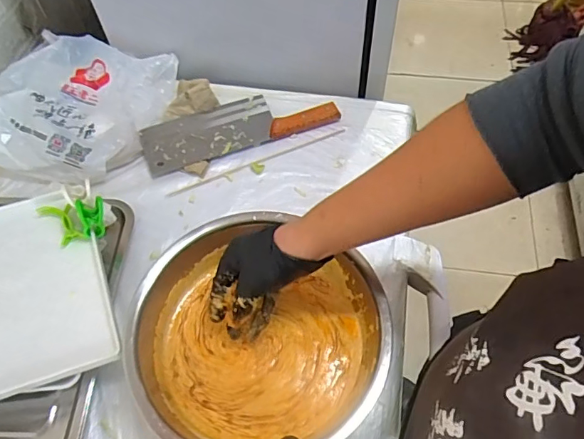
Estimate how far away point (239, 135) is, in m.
0.782
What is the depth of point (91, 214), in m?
0.602
